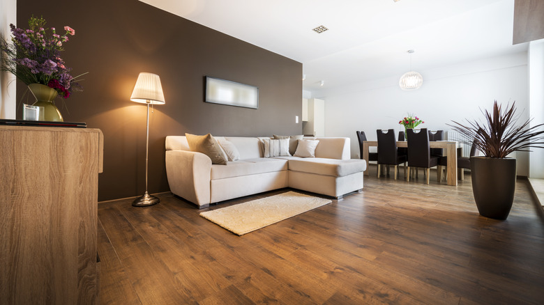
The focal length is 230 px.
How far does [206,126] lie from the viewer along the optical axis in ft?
11.8

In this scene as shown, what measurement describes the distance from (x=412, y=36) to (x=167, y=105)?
4.19m

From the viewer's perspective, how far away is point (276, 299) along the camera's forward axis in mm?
1042

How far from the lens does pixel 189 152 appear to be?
2.52 metres

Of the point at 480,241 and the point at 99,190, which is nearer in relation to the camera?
the point at 480,241

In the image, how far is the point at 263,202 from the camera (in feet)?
8.64

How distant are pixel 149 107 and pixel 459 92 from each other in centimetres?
650

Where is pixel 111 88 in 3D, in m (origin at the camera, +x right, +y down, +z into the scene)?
(-1.89, -0.76, 2.72)

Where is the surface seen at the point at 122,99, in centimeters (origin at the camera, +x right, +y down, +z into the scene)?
(-182, -65, 280)

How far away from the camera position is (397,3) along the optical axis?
2.97 metres

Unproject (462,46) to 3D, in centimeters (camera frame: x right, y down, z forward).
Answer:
(361, -202, 439)

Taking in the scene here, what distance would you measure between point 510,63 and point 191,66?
6.30 metres

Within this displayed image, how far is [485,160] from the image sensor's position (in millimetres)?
2113

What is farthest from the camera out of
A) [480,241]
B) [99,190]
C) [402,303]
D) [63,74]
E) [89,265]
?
[99,190]

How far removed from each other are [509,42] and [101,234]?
6.68 metres

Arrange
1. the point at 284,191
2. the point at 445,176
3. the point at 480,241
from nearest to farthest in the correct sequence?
the point at 480,241, the point at 284,191, the point at 445,176

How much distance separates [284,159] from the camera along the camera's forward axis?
3.36 m

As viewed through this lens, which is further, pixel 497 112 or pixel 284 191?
pixel 284 191

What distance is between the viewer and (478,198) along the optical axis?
2.21 m

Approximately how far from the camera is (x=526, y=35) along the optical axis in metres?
1.63

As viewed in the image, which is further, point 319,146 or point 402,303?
point 319,146

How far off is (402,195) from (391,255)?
1.95 metres

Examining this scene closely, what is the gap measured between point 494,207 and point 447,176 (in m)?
2.02
